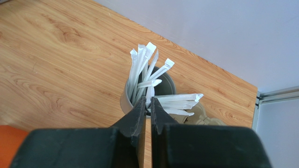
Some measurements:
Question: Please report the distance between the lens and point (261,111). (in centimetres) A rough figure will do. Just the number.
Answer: 58

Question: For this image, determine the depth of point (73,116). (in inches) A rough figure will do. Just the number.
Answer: 16

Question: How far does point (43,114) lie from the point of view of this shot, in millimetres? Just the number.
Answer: 379

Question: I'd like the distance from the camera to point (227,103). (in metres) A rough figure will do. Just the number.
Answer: 0.52

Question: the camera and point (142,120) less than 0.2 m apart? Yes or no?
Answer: Yes.

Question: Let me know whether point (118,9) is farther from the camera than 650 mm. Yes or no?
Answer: No.

